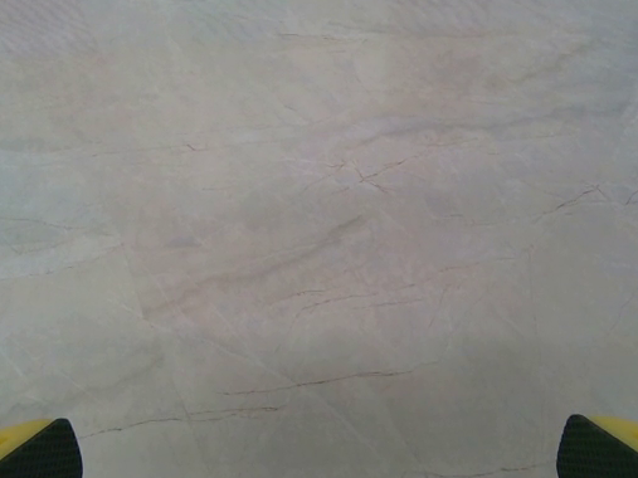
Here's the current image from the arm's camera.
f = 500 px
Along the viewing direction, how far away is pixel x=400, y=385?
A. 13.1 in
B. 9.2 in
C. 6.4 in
C
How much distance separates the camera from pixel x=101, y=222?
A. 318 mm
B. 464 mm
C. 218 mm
C
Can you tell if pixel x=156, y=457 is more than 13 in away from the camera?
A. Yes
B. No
B
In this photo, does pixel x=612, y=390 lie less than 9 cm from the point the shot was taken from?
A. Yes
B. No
B
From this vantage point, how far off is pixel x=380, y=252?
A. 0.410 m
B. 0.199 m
B
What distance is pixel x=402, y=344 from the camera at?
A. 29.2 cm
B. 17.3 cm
B
